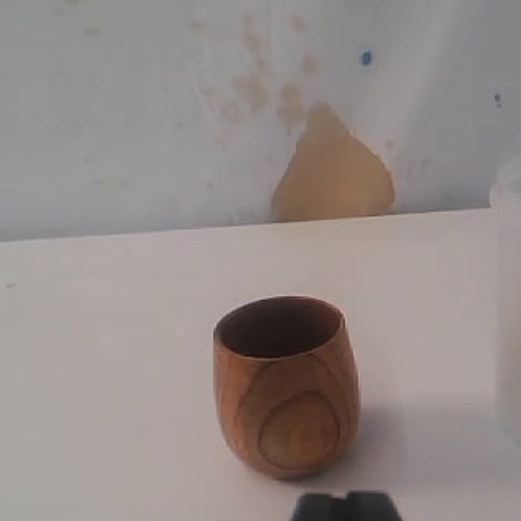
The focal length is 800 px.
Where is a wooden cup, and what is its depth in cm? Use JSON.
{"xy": [284, 359], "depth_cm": 36.9}
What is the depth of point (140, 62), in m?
0.670
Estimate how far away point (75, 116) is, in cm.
68.9
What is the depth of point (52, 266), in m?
0.668
